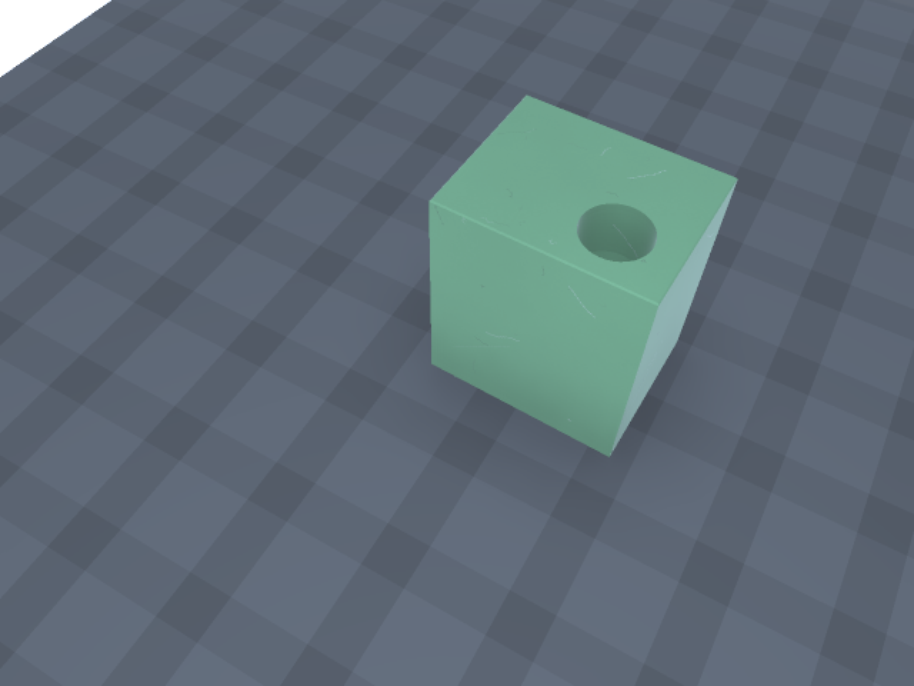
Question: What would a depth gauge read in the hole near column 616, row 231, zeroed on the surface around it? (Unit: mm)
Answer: 20 mm

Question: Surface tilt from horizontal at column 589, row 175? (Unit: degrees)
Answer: 0 degrees

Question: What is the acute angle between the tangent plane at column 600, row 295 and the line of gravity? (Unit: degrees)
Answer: 0 degrees

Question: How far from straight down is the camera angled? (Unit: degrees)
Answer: 36 degrees

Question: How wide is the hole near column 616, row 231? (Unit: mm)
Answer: 22 mm

